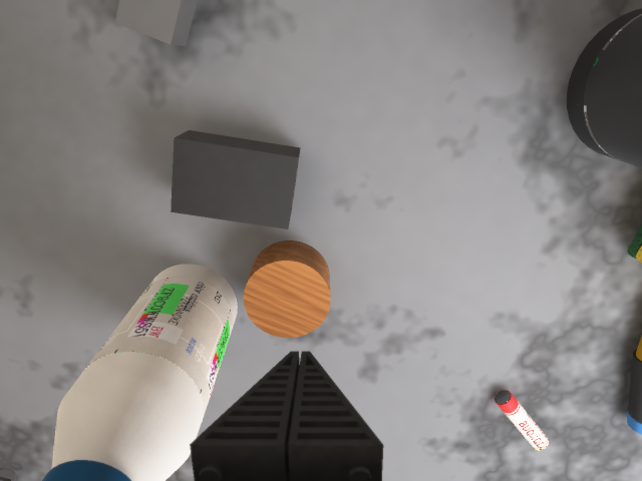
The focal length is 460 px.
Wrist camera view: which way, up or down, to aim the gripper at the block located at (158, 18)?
up

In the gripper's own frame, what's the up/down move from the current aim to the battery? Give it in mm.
89 down

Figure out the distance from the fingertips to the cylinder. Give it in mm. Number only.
59

